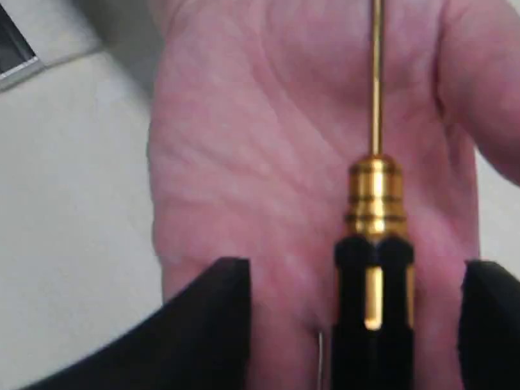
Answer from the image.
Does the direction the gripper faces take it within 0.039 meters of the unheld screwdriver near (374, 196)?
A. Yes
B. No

A

